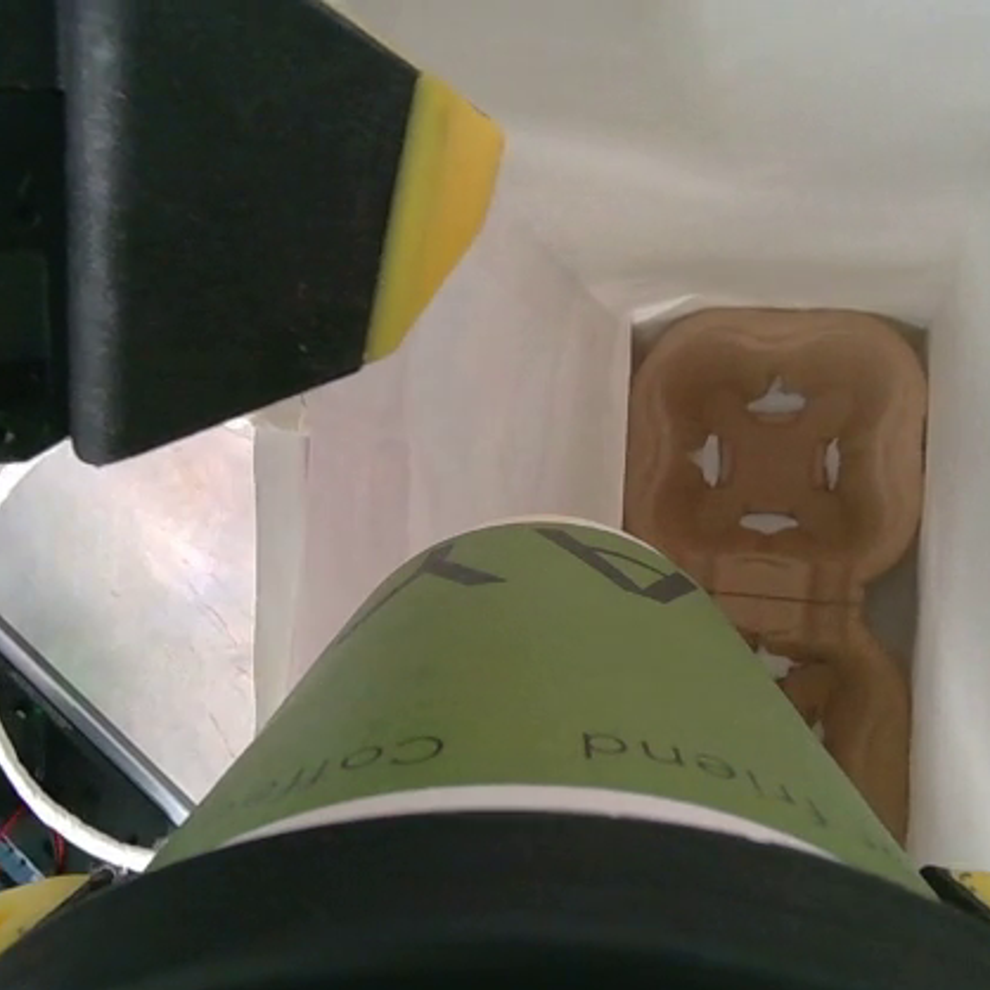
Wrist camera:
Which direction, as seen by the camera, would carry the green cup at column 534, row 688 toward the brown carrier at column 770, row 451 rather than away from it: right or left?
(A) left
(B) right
(B) right
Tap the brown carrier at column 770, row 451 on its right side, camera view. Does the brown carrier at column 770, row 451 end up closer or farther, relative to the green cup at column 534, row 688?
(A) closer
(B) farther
(A) closer
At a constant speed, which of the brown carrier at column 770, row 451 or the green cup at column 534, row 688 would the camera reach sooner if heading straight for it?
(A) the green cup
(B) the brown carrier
(A) the green cup
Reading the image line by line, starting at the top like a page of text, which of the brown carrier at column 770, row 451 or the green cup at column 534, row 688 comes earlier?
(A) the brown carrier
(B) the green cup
(A) the brown carrier
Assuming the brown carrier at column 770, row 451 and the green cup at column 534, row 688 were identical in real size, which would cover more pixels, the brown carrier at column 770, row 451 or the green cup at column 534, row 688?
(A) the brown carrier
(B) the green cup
(B) the green cup
